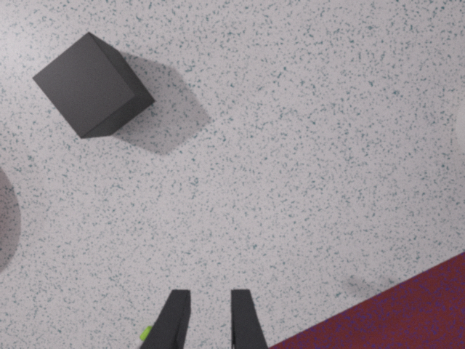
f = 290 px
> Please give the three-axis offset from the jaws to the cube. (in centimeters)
8.5 cm to the left, then 11.4 cm up, then 7.3 cm forward
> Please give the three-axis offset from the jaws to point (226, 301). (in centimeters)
0.6 cm to the right, then 8.4 cm down, then 12.5 cm forward
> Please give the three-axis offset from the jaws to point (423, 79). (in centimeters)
17.8 cm to the right, then 12.7 cm up, then 12.3 cm forward
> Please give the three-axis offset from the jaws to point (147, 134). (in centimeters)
6.4 cm to the left, then 8.0 cm up, then 12.5 cm forward
